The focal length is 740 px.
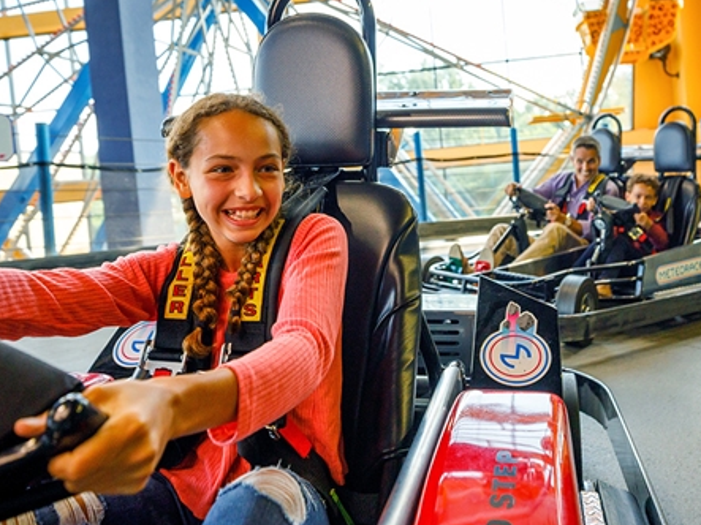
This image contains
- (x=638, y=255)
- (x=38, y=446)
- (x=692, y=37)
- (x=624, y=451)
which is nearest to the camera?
(x=38, y=446)

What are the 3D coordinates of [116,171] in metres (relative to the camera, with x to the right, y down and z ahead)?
(-1.68, -0.65, 5.21)

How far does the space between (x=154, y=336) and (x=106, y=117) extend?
4.76 m

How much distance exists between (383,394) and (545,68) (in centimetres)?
1300

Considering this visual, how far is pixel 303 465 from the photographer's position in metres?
0.95

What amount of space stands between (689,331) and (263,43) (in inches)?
106

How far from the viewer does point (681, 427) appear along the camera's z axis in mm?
2119

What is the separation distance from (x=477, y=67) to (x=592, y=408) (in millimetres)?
6553

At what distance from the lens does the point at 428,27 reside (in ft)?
43.8

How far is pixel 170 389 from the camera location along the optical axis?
0.61 metres

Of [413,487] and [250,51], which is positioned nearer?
[413,487]

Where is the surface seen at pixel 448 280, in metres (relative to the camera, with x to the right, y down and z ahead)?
(0.47, 0.09, 3.59)

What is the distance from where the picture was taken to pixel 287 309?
0.92 m

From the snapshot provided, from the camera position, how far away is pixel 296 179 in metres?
1.23

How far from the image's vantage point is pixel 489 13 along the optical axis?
1320 cm

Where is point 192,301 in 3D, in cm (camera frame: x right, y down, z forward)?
(-22, 5, 104)

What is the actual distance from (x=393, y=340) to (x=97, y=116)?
4926mm

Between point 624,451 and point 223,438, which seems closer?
point 223,438

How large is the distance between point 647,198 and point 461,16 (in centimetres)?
1045

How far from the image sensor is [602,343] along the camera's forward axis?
126 inches

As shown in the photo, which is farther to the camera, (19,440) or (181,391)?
(181,391)

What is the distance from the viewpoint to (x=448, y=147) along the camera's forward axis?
46.2 feet

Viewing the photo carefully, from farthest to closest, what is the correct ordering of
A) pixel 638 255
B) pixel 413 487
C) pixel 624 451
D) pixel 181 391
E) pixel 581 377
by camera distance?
pixel 638 255 → pixel 581 377 → pixel 624 451 → pixel 413 487 → pixel 181 391
